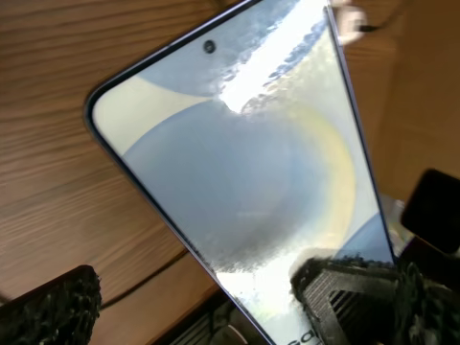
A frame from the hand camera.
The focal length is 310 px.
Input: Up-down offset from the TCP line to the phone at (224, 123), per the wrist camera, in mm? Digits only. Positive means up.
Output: 44
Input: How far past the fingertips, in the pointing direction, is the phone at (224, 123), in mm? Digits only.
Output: 22
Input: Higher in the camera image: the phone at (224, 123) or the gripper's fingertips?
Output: the phone at (224, 123)
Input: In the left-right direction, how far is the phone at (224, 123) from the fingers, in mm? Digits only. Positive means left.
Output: 8
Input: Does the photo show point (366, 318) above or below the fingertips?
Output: below
